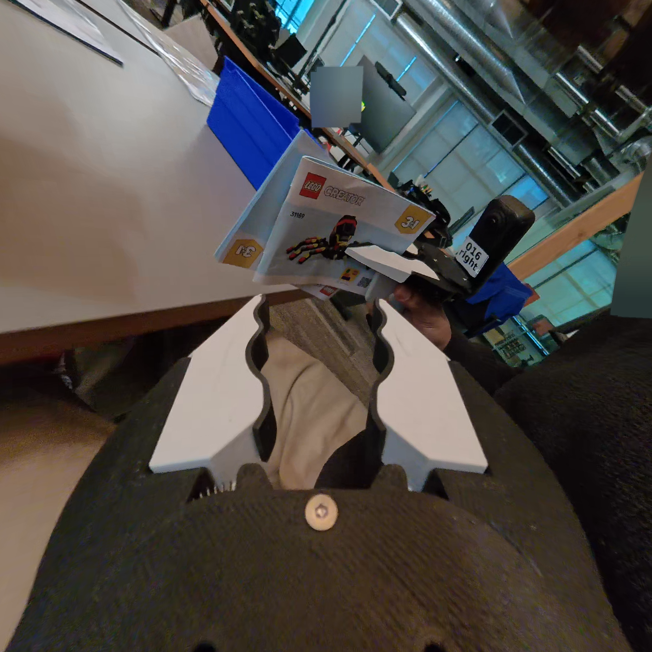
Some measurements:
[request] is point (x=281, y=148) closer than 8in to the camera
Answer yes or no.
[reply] no
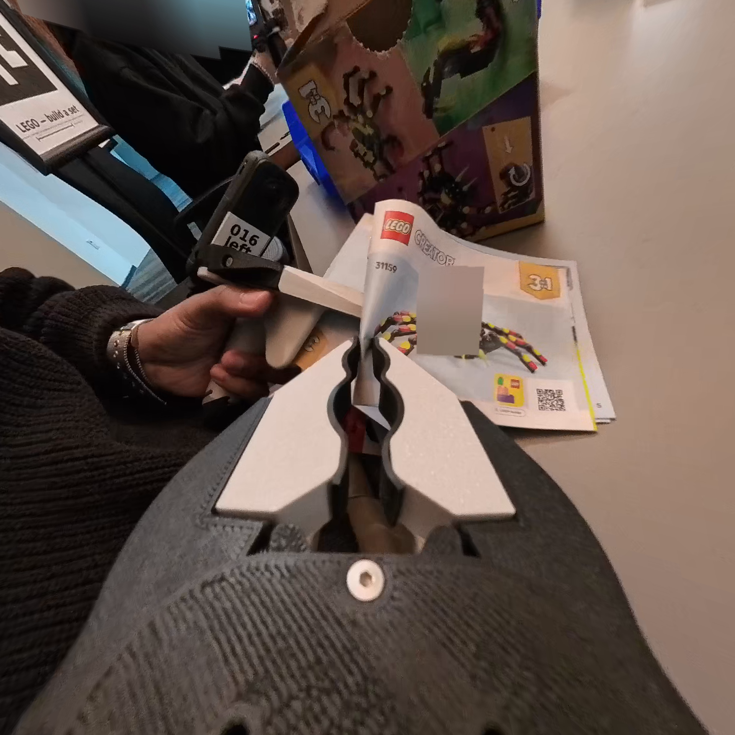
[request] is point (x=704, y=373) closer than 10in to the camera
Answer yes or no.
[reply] yes
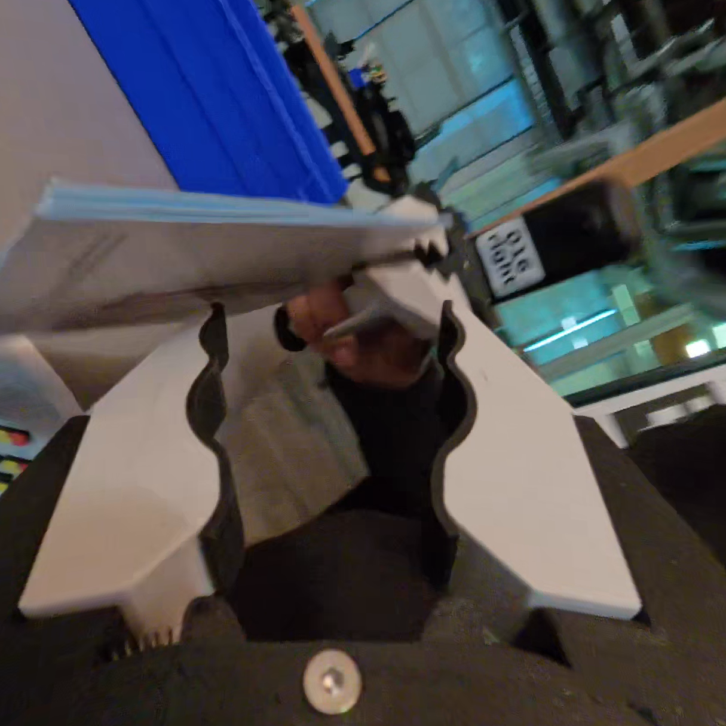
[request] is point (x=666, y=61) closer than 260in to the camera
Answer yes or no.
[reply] yes
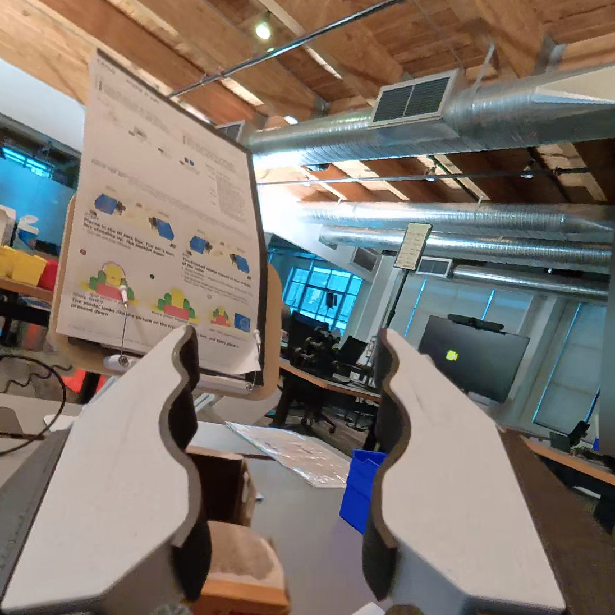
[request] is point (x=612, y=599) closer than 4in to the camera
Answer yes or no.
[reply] yes
